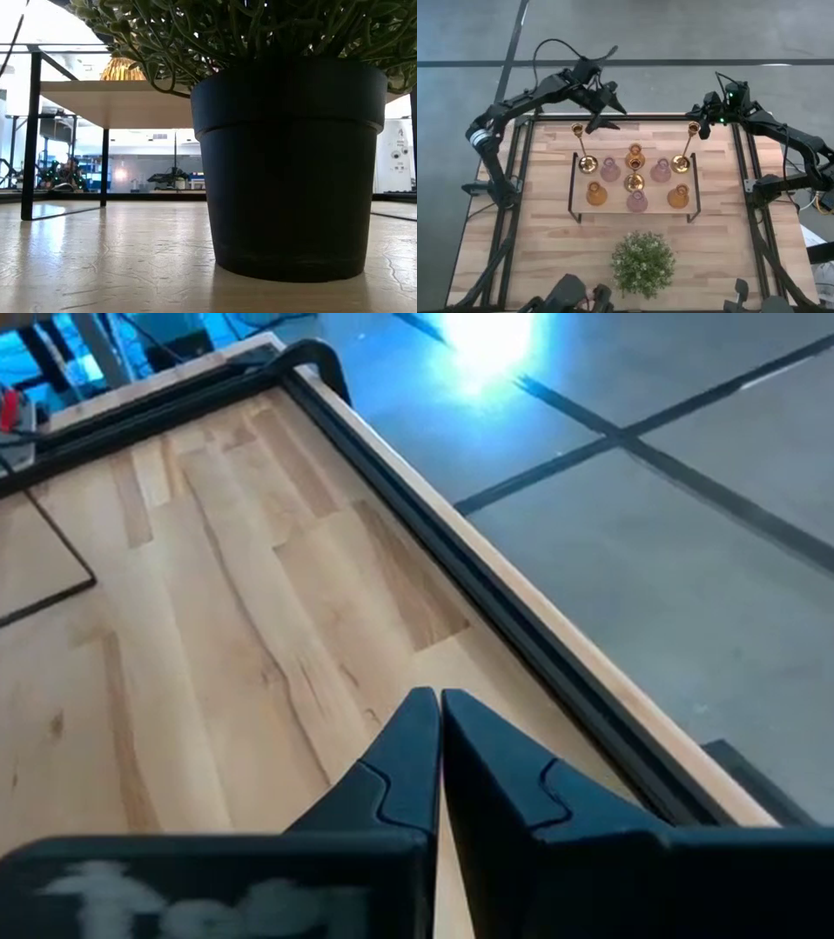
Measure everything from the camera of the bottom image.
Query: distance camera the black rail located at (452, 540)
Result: 16.1 in or so.
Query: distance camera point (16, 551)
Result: 20.4 in or so.
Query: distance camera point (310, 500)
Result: 19.4 in or so.
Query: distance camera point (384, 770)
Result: 2.8 in or so.
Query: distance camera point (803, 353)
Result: 85.0 in or so.
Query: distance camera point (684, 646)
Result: 54.2 in or so.
